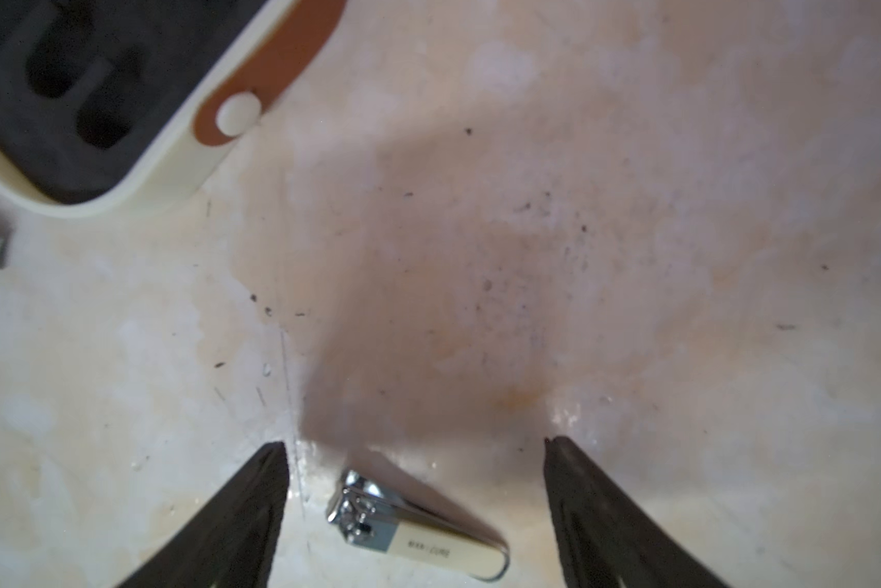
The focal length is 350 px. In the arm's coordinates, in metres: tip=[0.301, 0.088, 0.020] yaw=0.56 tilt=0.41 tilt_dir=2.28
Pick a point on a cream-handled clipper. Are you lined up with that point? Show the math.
Cream-handled clipper: at (418, 526)
Spot straight below the gripper: (412, 449)
Gap right in the image ≈ 0.003 m
Gap up in the image ≈ -0.018 m
Image right, in the arm's axes = (cos(yaw), sin(yaw)) = (cos(0.56), sin(0.56)) = (0.847, 0.531)
Image up, in the arm's axes = (-sin(yaw), cos(yaw)) = (-0.531, 0.847)
Move = gap right × image right + gap up × image up = 0.003 × (0.847, 0.531) + (-0.018) × (-0.531, 0.847) = (0.012, -0.014) m
Goal = tip + move = (0.301, 0.088) + (0.012, -0.014) = (0.313, 0.074) m
Length of the move = √(0.012² + (-0.014)²) = 0.018 m
Lined up (within 0.02 m)? 0.018 < 0.02, so yes
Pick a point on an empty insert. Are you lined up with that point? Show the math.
Empty insert: at (48, 76)
Spot straight below the gripper: (412, 449)
Gap right in the image ≈ -0.090 m
Gap up in the image ≈ 0.095 m
Image right, in the arm's axes = (cos(yaw), sin(yaw)) = (cos(0.56), sin(0.56)) = (0.847, 0.531)
Image up, in the arm's axes = (-sin(yaw), cos(yaw)) = (-0.531, 0.847)
Move = gap right × image right + gap up × image up = -0.090 × (0.847, 0.531) + 0.095 × (-0.531, 0.847) = (-0.127, 0.033) m
Goal = tip + move = (0.301, 0.088) + (-0.127, 0.033) = (0.174, 0.121) m
Length of the move = √((-0.127)² + 0.033²) = 0.131 m
Lined up (within 0.02 m)? 0.131 ≥ 0.02, so no
